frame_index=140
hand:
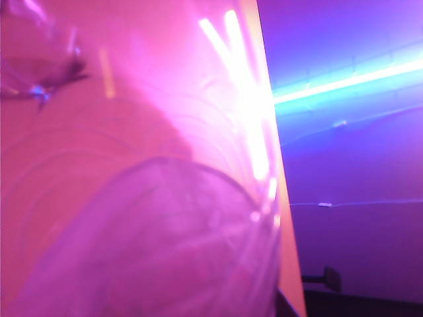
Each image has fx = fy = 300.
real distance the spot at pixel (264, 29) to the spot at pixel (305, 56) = 1.0 feet
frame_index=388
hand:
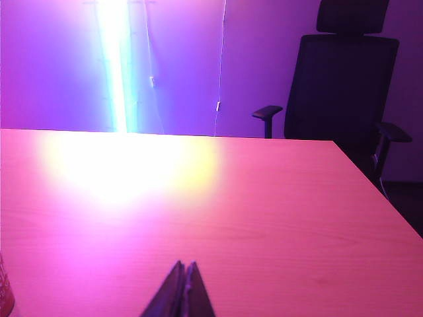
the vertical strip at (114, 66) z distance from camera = 6.0 feet
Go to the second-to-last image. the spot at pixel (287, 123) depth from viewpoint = 5.7 feet
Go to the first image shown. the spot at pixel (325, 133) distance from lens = 5.4 feet
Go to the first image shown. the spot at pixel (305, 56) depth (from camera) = 5.4 feet
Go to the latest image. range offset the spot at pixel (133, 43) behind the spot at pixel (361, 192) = 4.2 feet
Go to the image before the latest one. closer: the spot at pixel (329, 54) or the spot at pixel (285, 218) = the spot at pixel (285, 218)
